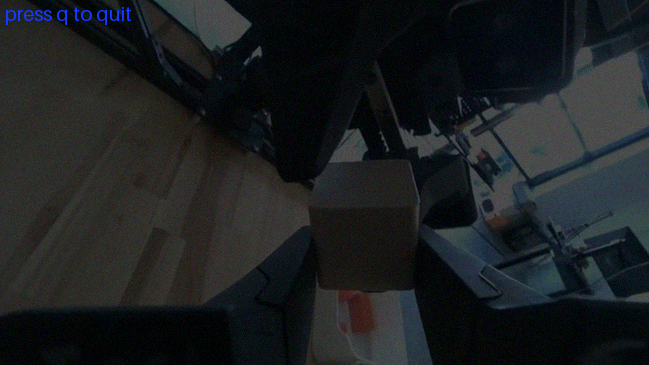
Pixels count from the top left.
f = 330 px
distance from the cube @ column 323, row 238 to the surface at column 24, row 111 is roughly 43.6 centimeters
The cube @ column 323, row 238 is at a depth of 9.2 centimeters.
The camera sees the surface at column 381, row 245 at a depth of 9.2 centimeters.
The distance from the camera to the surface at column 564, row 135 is 482.2 centimeters.
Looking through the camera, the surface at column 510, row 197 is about 553.5 centimeters away.
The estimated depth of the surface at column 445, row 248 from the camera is 8.6 centimeters.
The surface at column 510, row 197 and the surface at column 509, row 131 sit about 121.7 centimeters from each other.
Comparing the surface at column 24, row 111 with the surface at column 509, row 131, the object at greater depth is the surface at column 509, row 131.
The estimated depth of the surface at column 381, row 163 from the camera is 10.7 centimeters.
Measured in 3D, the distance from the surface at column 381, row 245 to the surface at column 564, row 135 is 589.8 centimeters.
